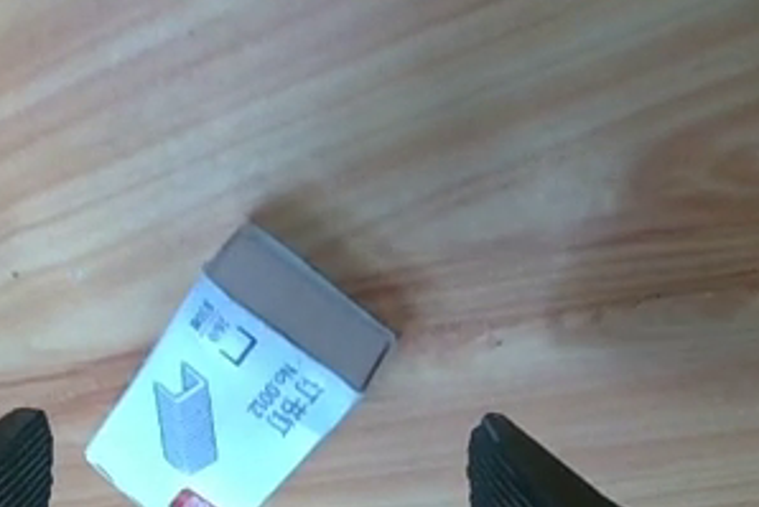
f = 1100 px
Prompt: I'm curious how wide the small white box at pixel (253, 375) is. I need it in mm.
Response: 29mm.

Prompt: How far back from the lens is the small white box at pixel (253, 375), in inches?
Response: 6.6in.

